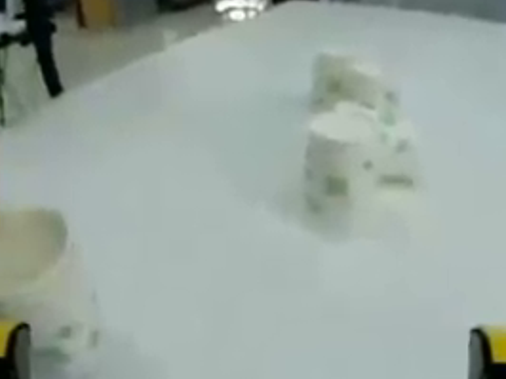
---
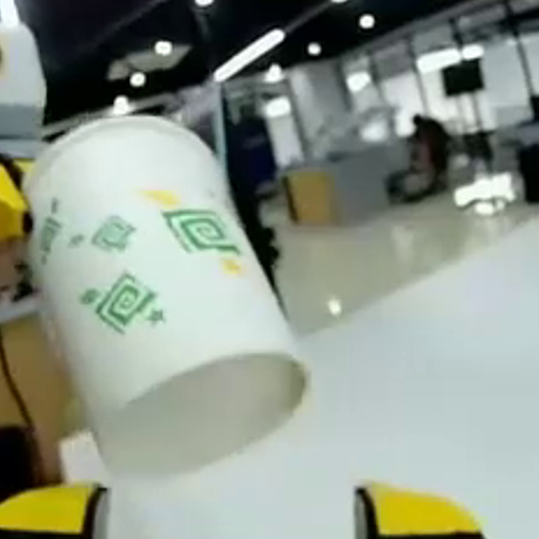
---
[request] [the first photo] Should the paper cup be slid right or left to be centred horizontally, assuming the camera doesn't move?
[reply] left
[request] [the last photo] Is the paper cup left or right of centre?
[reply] left
